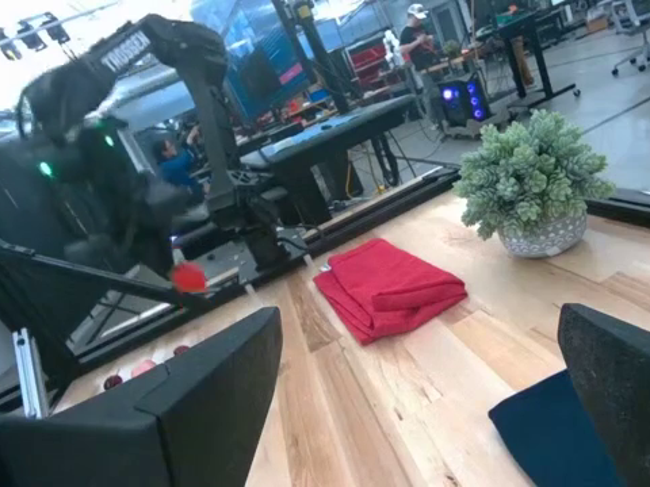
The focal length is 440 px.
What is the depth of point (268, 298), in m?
0.684
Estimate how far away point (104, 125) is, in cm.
52.5
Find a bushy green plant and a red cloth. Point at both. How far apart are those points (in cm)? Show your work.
Bushy green plant: at (527, 184), depth: about 40.1 cm
Red cloth: at (415, 296), depth: about 46.2 cm
Offset in the image plane: about 14.7 cm
Depth offset = 46.2 - 40.1 = 6.1 cm
Total distance = sqrt(offset in the image plane^2 + depth offset^2) = sqrt(14.7^2 + 6.1^2) = 15.9 cm
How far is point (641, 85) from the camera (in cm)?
391.4
